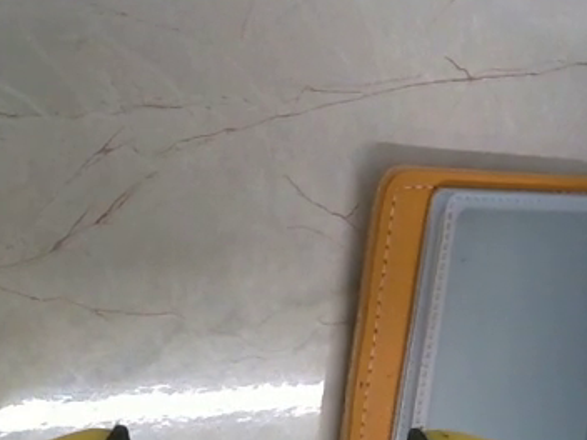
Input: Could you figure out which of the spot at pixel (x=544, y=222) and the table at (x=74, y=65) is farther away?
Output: spot at pixel (x=544, y=222)
